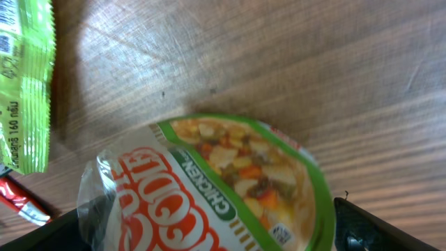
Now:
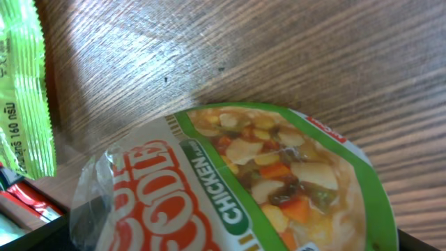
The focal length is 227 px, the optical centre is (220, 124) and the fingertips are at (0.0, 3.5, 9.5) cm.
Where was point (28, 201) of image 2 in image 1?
[8, 196]
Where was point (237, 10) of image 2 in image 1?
[230, 44]
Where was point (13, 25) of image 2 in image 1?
[29, 34]
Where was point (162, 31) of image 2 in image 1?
[165, 54]
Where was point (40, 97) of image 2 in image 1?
[43, 99]
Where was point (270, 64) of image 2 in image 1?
[254, 91]
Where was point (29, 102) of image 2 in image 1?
[32, 102]
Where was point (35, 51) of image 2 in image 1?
[45, 58]
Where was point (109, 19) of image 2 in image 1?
[119, 38]
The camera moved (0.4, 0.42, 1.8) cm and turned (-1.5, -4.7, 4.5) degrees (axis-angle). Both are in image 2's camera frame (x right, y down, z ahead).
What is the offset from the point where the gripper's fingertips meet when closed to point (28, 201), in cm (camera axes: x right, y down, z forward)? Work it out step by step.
Match in image 1: (8, 196)
Lens distortion: small
Without the rotation = (8, 196) rotated by (1.5, 4.7, -4.5) degrees = (47, 199)
Disparity in x = 47 − 28 = 19 px
Pixels from centre = 47 − 220 = -173 px
Depth = (focal length × move right − pixels from centre × move ahead) / disparity = (227 × 0.4 − (-173) × 1.8) / 19 = (90.8 − (-311.4)) / 19 = 402.2 / 19 = 21.2 cm
Right of the camera ≈ -18.3 cm
Down from the camera ≈ 7.3 cm
From the fingertips = (right, down, depth) − fingertips = (-18.3, 7.3, 21.2) − (0.0, 3.5, 9.5) = (-18.3, 3.8, 11.7) cm
Between the fingers? no
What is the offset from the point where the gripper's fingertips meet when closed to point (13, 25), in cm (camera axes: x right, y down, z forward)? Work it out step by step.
Match in image 1: (29, 34)
Lens distortion: small
Without the rotation = (29, 34) rotated by (1.5, 4.7, -4.5) degrees = (51, 47)
Disparity in x = 51 − 13 = 38 px
Pixels from centre = 51 − 220 = -169 px
Depth = (focal length × move right − pixels from centre × move ahead) / disparity = (227 × 0.4 − (-169) × 1.8) / 38 = (90.8 − (-304.2)) / 38 = 395 / 38 = 10.4 cm
Right of the camera = (x − centre x) × depth / focal length = (13 − 220) × 10.4 / 227 = -9.5 cm
Down from the camera = (y − centre y) × depth / focal length = (25 − 124) × 10.4 / 227 = -4.5 cm
From the fingertips = (right, down, depth) − fingertips = (-9.5, -4.5, 10.4) − (0.0, 3.5, 9.5) = (-9.5, -8.0, 0.9) cm
Between the fingers? no
